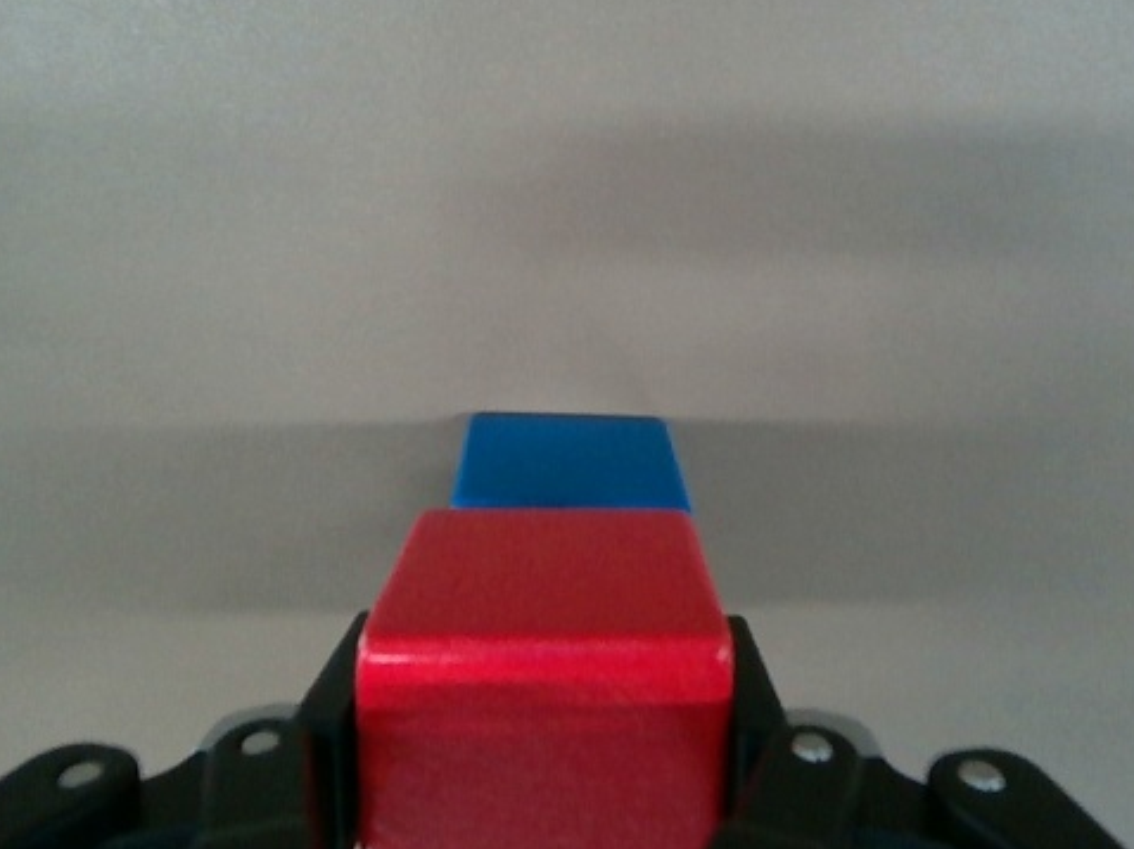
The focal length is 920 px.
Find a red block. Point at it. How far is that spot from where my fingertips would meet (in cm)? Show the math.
Where the fingertips would meet: at (560, 665), depth ~ 16.4 cm
Red block: at (544, 665), depth ~ 12.2 cm
Forward = object depth - fingertip depth = 12.2 - 16.4 = -4.2 cm
Right of the fingertips ~ 0.1 cm
Down from the fingertips ~ -1.5 cm
Distance = sqrt(forward**2 + right**2 + down**2) = sqrt((-4.2)**2 + 0.1**2 + (-1.5)**2) = 4.5 cm
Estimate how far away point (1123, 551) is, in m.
0.259
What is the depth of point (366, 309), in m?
0.224
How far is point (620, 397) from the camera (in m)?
0.235
